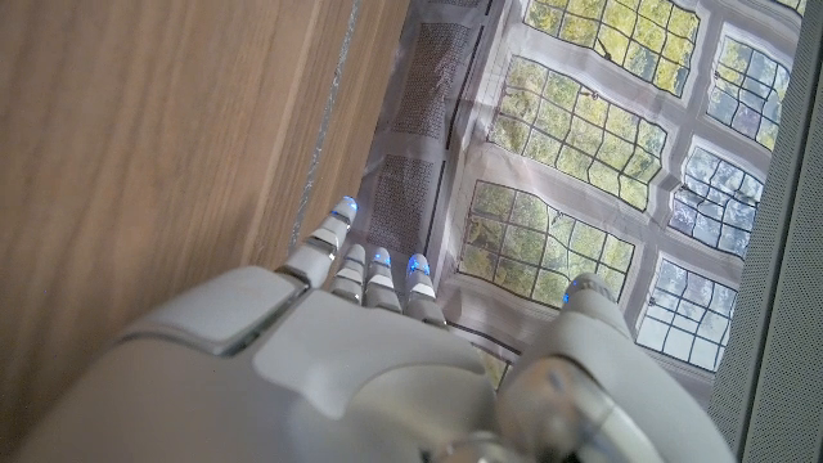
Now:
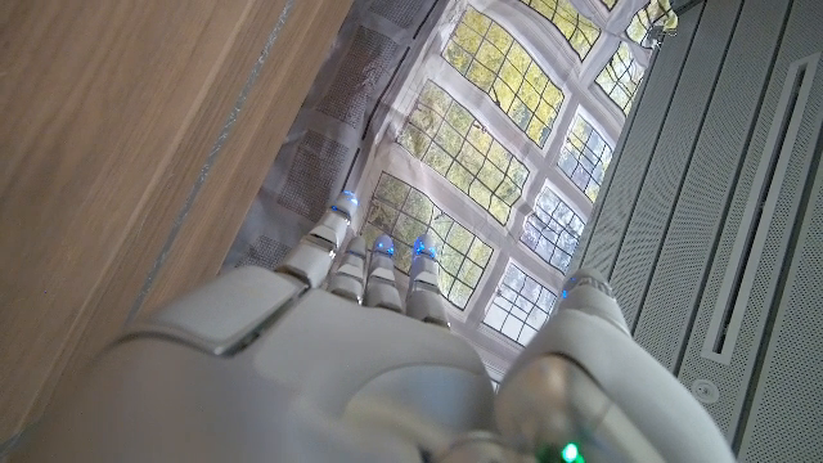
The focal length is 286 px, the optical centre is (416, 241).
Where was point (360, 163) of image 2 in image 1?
[449, 177]
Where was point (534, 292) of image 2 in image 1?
[703, 292]
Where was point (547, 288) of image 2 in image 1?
[721, 284]
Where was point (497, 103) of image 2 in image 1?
[606, 57]
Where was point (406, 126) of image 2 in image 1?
[497, 119]
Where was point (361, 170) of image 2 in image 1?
[451, 184]
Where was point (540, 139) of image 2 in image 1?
[676, 85]
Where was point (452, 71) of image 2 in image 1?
[540, 36]
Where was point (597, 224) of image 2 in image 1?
hidden
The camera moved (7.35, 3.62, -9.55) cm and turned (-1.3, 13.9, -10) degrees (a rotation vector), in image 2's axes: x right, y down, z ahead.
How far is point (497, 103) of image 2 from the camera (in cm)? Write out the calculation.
In image 1: (606, 57)
Lens distortion: small, but non-square pixels can throw off triangulation
Depth ≈ 70.3 cm
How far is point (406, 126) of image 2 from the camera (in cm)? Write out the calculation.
In image 1: (497, 119)
Lens distortion: small, but non-square pixels can throw off triangulation
Depth ≈ 62.4 cm
